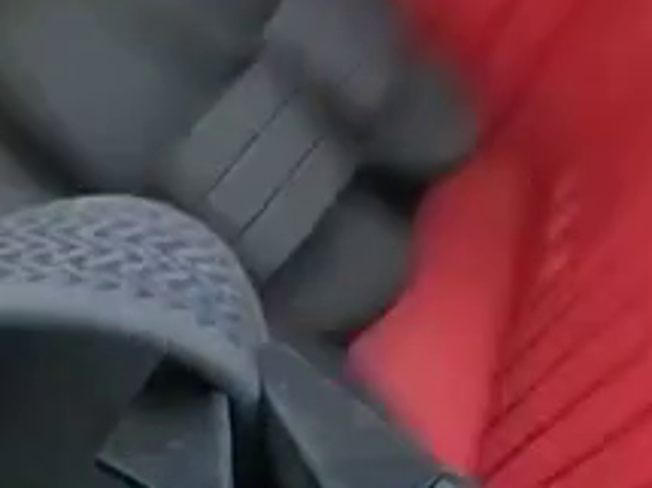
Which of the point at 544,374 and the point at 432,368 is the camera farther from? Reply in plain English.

The point at 432,368 is farther.

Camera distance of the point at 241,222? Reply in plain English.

The camera is 44.9 centimetres from the point at 241,222.

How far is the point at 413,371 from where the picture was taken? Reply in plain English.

Approximately 56.4 centimetres.

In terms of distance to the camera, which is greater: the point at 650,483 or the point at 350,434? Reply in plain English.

The farther one is the point at 650,483.

